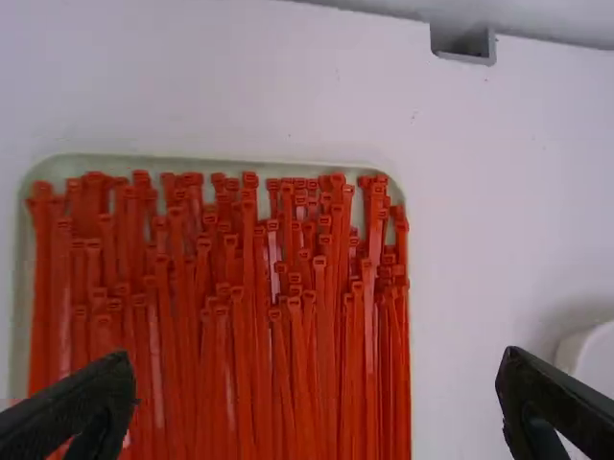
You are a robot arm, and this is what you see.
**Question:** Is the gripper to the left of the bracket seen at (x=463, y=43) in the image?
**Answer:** yes

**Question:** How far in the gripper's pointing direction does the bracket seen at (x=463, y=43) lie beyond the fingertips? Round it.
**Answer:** approx. 33 centimetres

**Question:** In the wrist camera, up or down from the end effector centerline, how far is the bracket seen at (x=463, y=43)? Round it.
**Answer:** 8 centimetres up

